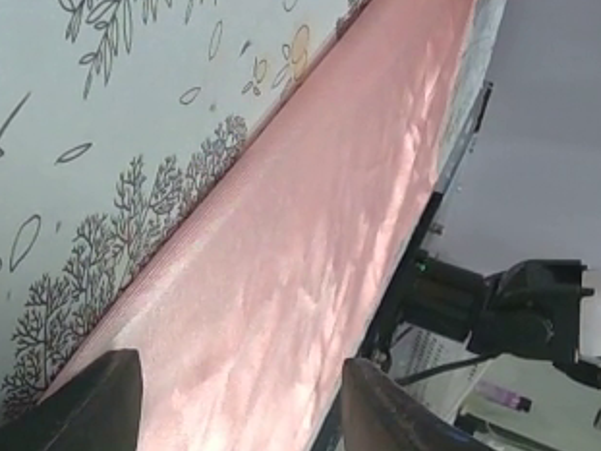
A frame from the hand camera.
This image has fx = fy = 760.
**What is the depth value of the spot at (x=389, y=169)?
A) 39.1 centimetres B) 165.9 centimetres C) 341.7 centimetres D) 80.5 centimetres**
A

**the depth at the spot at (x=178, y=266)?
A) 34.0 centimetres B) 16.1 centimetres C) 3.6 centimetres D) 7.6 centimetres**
B

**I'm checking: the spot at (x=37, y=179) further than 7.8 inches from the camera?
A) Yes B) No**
B

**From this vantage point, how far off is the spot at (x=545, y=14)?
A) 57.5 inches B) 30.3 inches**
B

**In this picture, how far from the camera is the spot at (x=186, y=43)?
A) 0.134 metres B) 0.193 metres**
A

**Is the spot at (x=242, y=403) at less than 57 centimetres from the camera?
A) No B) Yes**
B

